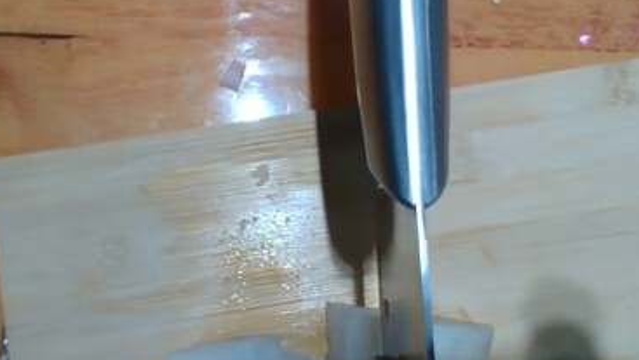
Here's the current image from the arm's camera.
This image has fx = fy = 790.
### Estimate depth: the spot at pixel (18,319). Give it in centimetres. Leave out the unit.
28.4

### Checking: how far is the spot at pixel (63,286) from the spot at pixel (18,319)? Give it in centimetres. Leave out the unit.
2.0

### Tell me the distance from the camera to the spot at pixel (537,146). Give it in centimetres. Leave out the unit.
30.5

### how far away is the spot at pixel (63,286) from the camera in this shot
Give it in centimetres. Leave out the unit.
28.6

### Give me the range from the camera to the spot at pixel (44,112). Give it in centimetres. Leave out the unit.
30.6

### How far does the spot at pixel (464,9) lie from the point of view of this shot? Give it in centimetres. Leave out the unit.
32.1

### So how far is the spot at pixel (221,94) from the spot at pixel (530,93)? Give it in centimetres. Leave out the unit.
11.9

